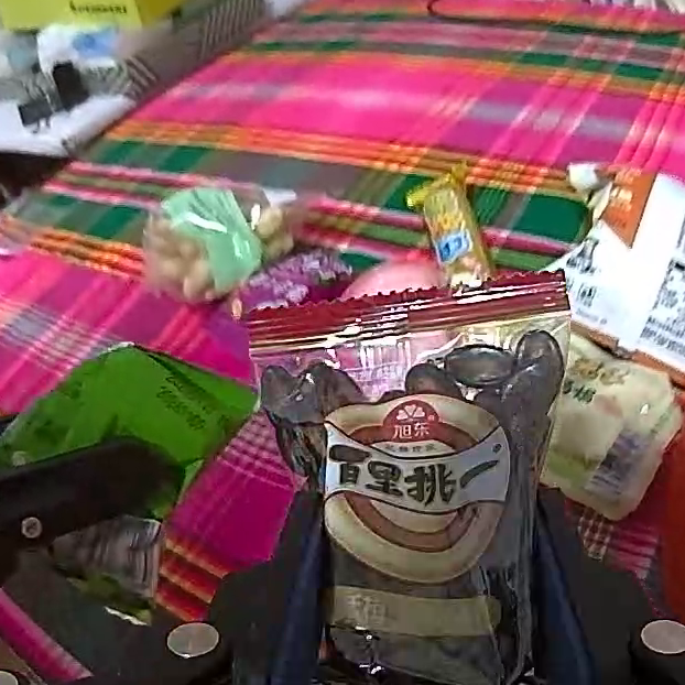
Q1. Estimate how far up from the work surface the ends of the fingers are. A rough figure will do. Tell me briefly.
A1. The tips are 9 centimetres up.

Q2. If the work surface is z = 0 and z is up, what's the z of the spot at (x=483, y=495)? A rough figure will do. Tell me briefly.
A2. Its height is 11 centimetres.

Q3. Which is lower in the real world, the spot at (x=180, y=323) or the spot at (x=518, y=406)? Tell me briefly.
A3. The spot at (x=180, y=323) is lower.

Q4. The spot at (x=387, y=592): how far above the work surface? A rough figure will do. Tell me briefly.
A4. It's 10 centimetres up.

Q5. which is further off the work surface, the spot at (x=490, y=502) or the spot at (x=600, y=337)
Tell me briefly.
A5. It's the spot at (x=490, y=502).

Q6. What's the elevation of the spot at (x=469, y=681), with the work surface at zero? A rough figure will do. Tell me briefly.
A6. It's 9 centimetres up.

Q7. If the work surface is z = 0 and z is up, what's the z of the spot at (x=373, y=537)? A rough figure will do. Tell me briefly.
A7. It's 11 centimetres up.

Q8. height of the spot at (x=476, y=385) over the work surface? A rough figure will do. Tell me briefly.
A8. Its height is 12 centimetres.

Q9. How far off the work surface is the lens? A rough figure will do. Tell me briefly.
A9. It's 21 centimetres up.

